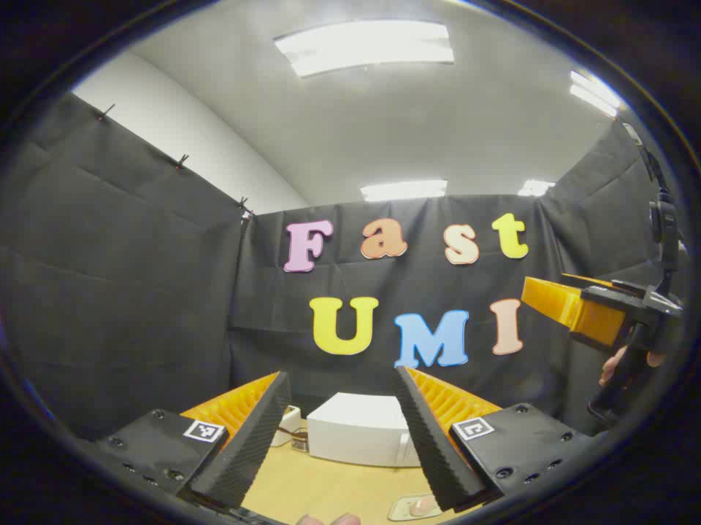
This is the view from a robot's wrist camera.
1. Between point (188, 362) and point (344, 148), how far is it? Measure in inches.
115 inches.
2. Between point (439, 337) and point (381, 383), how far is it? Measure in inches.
16 inches.
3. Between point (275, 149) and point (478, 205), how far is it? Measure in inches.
102 inches.
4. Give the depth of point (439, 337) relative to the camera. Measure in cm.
106 centimeters.
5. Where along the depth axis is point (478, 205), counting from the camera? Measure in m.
1.31 meters.
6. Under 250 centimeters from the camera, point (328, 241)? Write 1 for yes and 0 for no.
1
